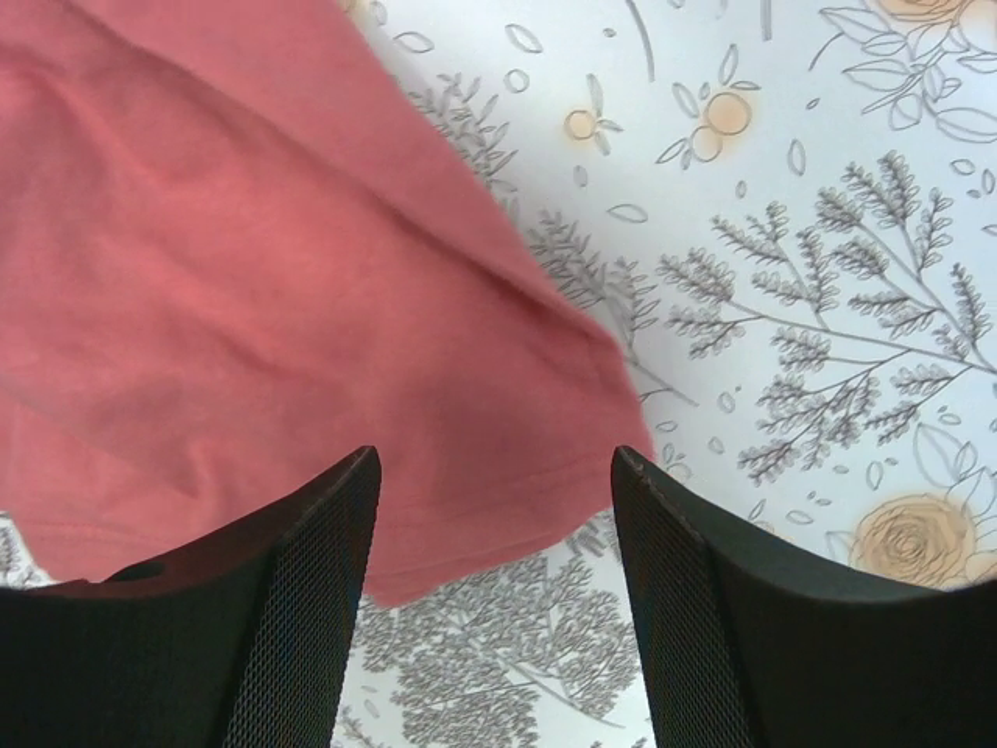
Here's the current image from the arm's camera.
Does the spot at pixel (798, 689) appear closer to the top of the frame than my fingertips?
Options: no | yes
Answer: no
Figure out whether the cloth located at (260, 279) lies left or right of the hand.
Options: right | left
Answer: left
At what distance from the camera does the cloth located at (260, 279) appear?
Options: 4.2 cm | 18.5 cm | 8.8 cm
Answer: 18.5 cm
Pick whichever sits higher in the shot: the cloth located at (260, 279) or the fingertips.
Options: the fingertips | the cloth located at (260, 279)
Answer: the cloth located at (260, 279)
